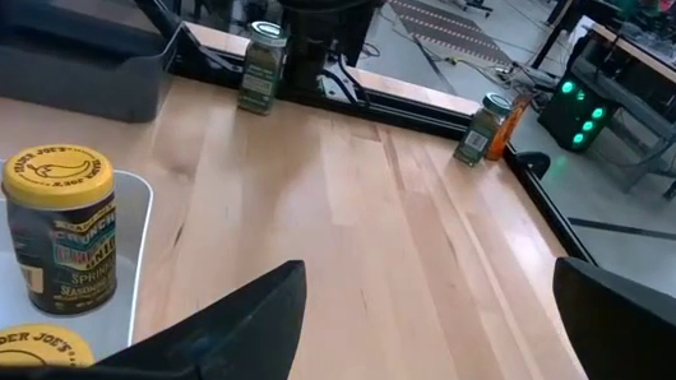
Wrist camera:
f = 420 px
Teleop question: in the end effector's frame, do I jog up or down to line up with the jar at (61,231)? down
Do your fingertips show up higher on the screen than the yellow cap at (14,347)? yes
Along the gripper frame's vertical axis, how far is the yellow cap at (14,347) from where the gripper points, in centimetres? 4.9 cm down
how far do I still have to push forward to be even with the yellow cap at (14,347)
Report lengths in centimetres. about 3.3 cm
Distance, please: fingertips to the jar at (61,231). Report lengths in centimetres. about 23.1 cm
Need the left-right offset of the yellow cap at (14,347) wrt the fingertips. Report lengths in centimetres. 15.2 cm to the left
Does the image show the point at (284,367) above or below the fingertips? below
